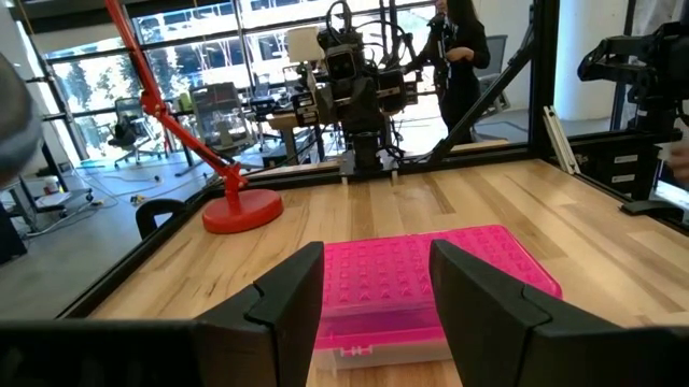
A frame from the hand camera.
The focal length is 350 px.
Work out how far the spot at pixel x=341, y=111 is from the camera's viewpoint. Give it in inches.
22.5
Depth estimate for the spot at pixel x=272, y=39, please. Give it in inches.
162.1
Please report the distance between the lens and the spot at pixel x=650, y=110. Give it in inches.
28.4
How distant is the spot at pixel x=209, y=73 from the spot at pixel x=650, y=110? Give it in inches.
175.2
Estimate the real-world distance between the spot at pixel x=571, y=216 and the spot at pixel x=313, y=109. Give it in inches.
16.6
Could you check which is nearer to the camera, the spot at pixel x=461, y=337 or the spot at pixel x=209, y=73?
spot at pixel x=461, y=337
